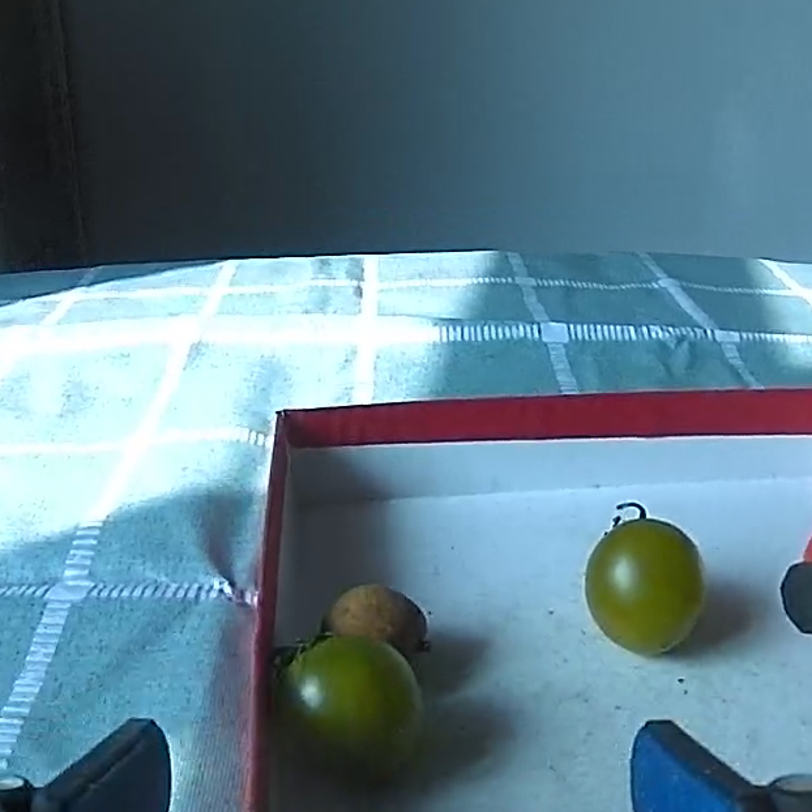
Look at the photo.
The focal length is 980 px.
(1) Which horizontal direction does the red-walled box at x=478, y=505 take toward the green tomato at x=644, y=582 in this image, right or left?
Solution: right
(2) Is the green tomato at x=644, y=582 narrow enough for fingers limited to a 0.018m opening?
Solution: nope
